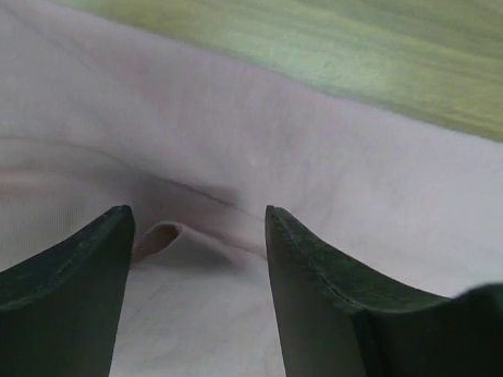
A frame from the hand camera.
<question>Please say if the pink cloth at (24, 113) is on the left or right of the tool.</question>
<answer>left</answer>
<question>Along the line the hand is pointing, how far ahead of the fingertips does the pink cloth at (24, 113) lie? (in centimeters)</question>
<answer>2.9 centimetres</answer>
